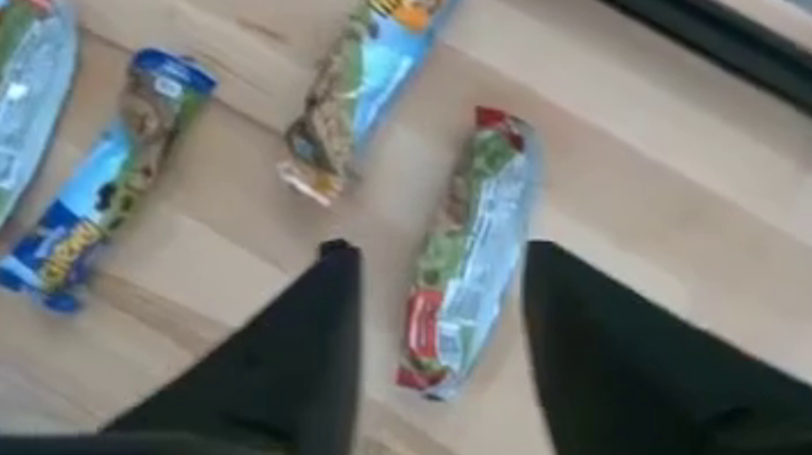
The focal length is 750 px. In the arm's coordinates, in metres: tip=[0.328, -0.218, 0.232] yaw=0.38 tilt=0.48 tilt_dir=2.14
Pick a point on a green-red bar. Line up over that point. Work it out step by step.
Green-red bar: pixel (465, 251)
Spot straight below the gripper: (460, 251)
Offset right in the image ≈ 0.002 m
Offset up in the image ≈ 0.000 m
Image right, in the arm's axes = (cos(yaw), sin(yaw)) = (cos(0.38), sin(0.38)) = (0.929, 0.371)
Image up, in the arm's axes = (-sin(yaw), cos(yaw)) = (-0.371, 0.929)
Move = offset right × image right + offset up × image up = 0.002 × (0.929, 0.371) + 0.000 × (-0.371, 0.929) = (0.002, 0.001) m
Goal = tip + move = (0.328, -0.218) + (0.002, 0.001) = (0.330, -0.217) m
Length of the move = √(0.002² + 0.001²) = 0.002 m
Lined up before the move (within 0.02 m)? 0.002 < 0.02, so yes
